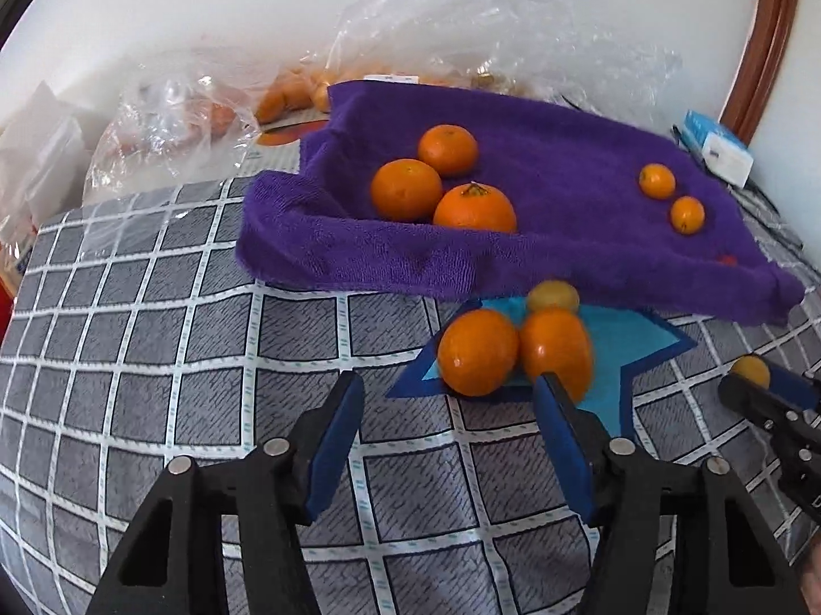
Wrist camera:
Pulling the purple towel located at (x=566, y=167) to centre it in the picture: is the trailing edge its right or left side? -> Right
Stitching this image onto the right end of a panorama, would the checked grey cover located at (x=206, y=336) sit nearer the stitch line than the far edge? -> Yes
